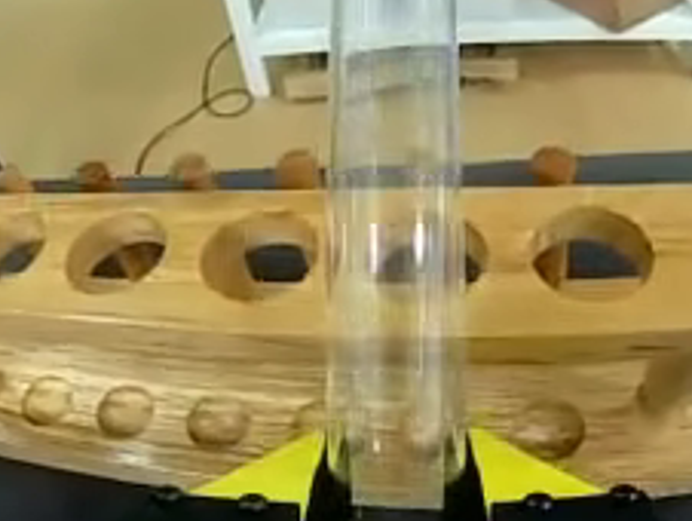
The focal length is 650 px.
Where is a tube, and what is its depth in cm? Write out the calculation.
Pixel: (393, 262)
Edges: (329, 384), (460, 384)
Apparent size = 460 − 329 = 131 px
Real size ≈ 1.9 cm
Distance from the camera = focal length × real size ÷ apparent size = 650 × 1.9 ÷ 131 = 9.4 cm
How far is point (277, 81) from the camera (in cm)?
162.1
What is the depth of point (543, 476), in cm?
9.1
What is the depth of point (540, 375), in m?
0.168
